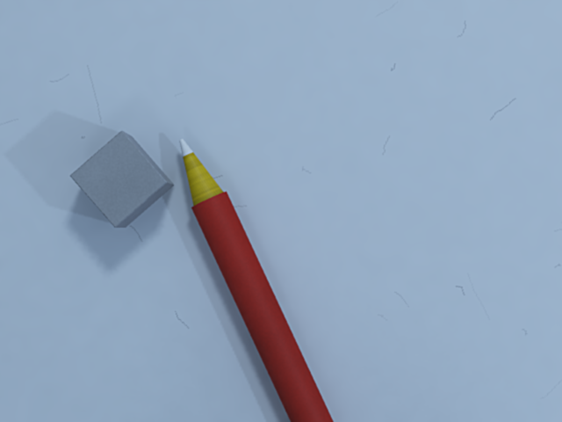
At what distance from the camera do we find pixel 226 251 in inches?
13.17

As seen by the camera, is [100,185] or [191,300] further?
[191,300]

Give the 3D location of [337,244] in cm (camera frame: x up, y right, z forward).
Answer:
(-1.2, 2.0, 34.8)

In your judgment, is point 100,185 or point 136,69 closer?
point 100,185

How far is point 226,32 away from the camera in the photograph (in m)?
0.349

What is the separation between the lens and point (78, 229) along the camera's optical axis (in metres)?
0.348

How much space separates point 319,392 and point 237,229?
0.064 metres

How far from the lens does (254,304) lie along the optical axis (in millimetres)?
334

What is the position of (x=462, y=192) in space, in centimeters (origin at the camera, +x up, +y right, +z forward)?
(0.7, 6.6, 34.9)

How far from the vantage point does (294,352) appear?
13.23 inches

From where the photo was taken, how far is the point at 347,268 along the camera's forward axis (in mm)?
348

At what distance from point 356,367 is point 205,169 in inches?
3.53

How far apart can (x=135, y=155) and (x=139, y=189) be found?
12 millimetres

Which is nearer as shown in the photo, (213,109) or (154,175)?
(154,175)

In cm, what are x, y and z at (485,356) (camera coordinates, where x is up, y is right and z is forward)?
(-5.2, 7.4, 34.8)

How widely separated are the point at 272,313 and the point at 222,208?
4.0 centimetres

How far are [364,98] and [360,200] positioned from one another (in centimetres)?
3.7

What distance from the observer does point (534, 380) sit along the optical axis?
0.348 metres

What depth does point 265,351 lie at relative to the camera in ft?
1.100

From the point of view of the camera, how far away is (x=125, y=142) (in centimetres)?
32.5
